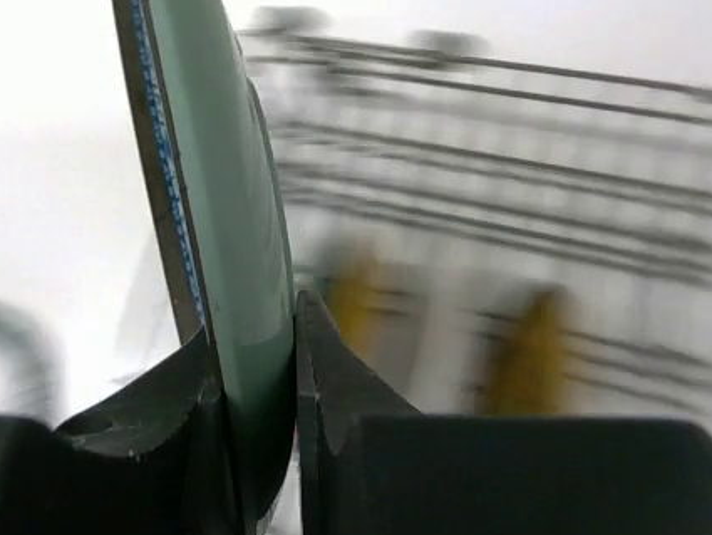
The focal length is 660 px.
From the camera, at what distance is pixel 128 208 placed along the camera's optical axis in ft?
1.798

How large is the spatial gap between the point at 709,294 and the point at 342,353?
17.52 inches

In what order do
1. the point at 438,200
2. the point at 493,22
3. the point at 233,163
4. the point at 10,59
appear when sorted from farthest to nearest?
the point at 10,59, the point at 493,22, the point at 438,200, the point at 233,163

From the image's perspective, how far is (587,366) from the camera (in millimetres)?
472

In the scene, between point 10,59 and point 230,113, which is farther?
point 10,59

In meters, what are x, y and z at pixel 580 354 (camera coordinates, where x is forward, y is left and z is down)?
(0.474, -0.155, 0.060)

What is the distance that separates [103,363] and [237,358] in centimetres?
45.2

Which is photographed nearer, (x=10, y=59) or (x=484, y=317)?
(x=484, y=317)

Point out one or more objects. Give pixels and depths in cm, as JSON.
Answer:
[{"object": "teal-blue plate", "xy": [200, 183], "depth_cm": 10.4}]

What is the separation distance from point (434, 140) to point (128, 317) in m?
0.285

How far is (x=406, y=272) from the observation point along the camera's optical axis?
505mm

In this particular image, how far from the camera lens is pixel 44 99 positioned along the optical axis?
23.27 inches

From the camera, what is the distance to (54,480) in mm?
34

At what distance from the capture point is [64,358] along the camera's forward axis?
1.686 feet

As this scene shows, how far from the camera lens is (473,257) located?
50.2 centimetres

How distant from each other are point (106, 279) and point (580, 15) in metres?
0.452

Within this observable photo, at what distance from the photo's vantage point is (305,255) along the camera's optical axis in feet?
1.694

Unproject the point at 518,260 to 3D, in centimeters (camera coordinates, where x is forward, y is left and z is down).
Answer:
(49.7, -11.9, -0.6)
